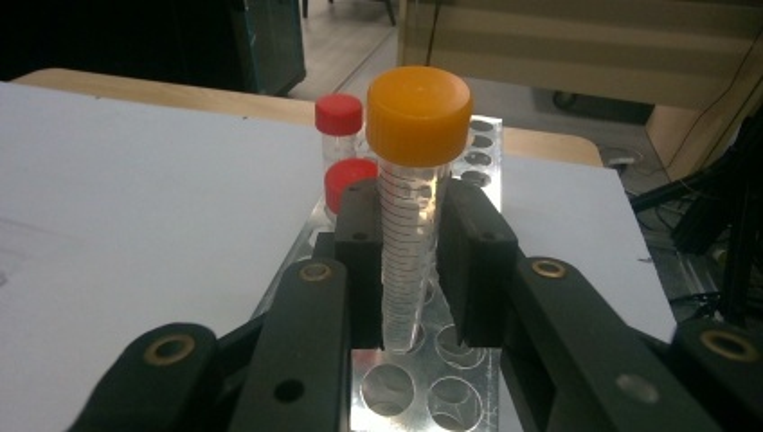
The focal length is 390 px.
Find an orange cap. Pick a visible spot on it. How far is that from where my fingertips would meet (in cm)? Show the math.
Where the fingertips would meet: pixel (412, 238), depth: about 11.2 cm
Orange cap: pixel (420, 96), depth: about 6.9 cm
Forward = object depth - fingertip depth = 6.9 - 11.2 = -4.3 cm
Right of the fingertips: about -0.2 cm
Down from the fingertips: about -2.8 cm
Straight-line distance = sqrt(forward^2 + right^2 + down^2) = sqrt((-4.3)^2 + (-0.2)^2 + (-2.8)^2) = 5.1 cm
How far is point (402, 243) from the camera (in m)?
0.091
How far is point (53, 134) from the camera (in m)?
0.411
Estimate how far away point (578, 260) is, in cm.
29.5
